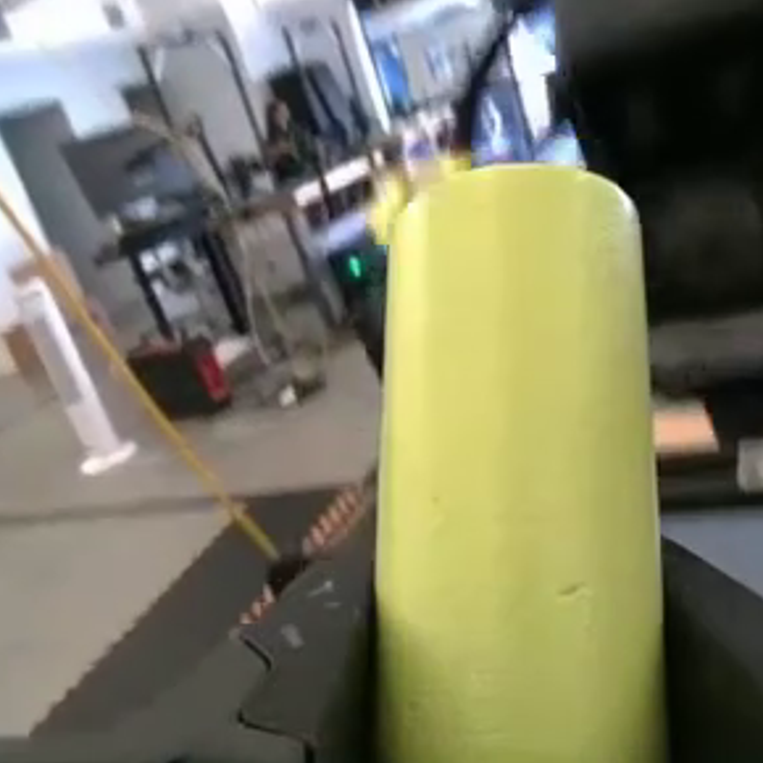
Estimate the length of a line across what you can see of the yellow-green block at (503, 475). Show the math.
Real size ≈ 2.8 cm
Endpoints: (383, 477), (654, 473)
Apparent size = √((654 − 383)² + (477 − 473)²) = 271 px
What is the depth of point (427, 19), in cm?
473.1
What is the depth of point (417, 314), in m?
0.091
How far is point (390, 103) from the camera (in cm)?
478.7
